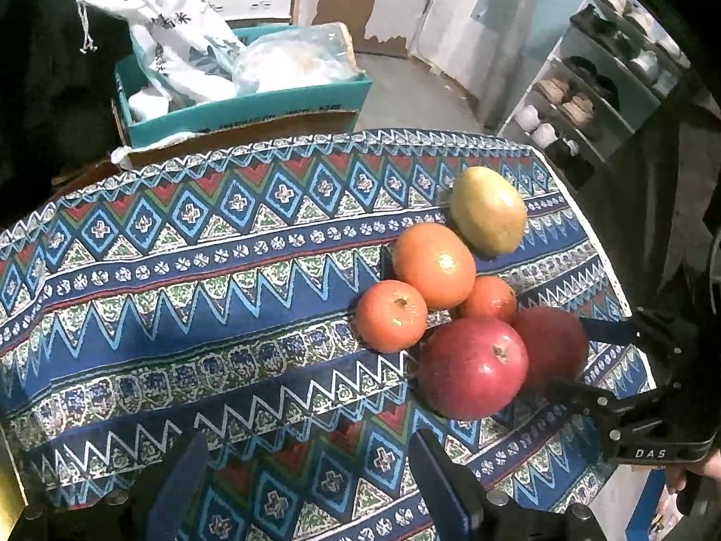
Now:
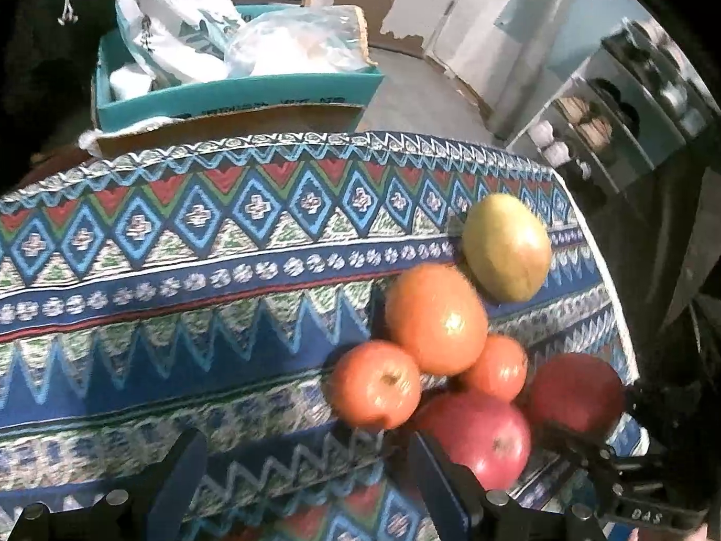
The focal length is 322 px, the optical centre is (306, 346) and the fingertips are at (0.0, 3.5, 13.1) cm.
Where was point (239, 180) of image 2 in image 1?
[267, 174]
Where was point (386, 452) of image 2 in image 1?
[408, 376]
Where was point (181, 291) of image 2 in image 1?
[230, 258]
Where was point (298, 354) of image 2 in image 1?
[328, 300]
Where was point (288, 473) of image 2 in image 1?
[328, 393]
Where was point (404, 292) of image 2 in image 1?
[406, 243]
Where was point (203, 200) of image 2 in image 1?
[241, 190]
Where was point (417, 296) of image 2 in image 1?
[416, 245]
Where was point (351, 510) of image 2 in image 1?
[384, 426]
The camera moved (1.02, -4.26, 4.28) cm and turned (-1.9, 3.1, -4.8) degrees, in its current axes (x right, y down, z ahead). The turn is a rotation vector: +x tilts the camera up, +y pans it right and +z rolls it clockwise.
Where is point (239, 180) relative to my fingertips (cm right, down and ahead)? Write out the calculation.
Match in image 1: (267, 174)
Lens distortion: too large to triangulate
Depth by eye ≈ 17.7 cm
Right of the camera ≈ -4.1 cm
Down from the camera ≈ -10.2 cm
Offset = (right, down, depth) - fingertips = (-4.1, -10.2, 17.7) - (0.0, 3.5, 13.1) = (-4.1, -13.7, 4.6) cm
If I closed now, would that point be between the fingertips? no
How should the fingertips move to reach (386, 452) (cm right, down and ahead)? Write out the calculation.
Match in image 1: (408, 376)
Lens distortion: small
With the camera's turn undone = (408, 376) rotated by (1.9, -3.1, 4.8) degrees = (387, 372)
Parallax in y = 372 - 452 = -80 px
Pixels from centre = 372 - 346 = 26 px
Depth = (focal length * move down - pixels from centre * move ahead) / parallax = (322 * (-4.26) - 26 * 4.28) / (-80) = (-1371.72 - 111.28) / (-80) = -1483 / (-80) = 18.5 cm
Right of the camera ≈ 4.9 cm
Down from the camera ≈ 6.5 cm
Offset = (right, down, depth) - fingertips = (4.9, 6.5, 18.5) - (0.0, 3.5, 13.1) = (4.9, 3.0, 5.4) cm
If I closed now, would that point be between the fingertips? no
